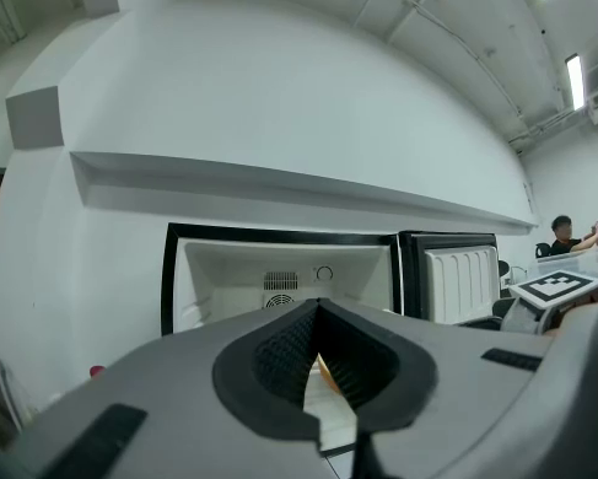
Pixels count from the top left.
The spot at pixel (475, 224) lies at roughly 1.124 m from the camera.
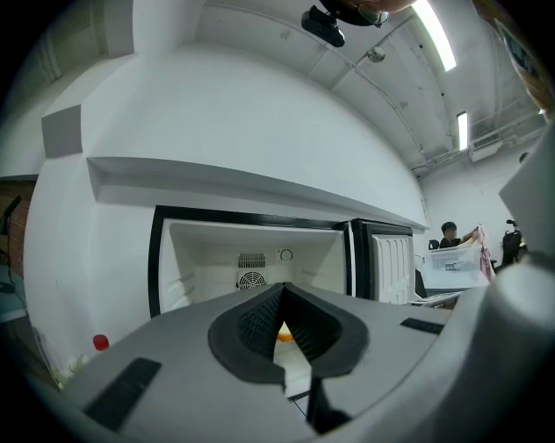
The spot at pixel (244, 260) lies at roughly 0.400 m from the camera.
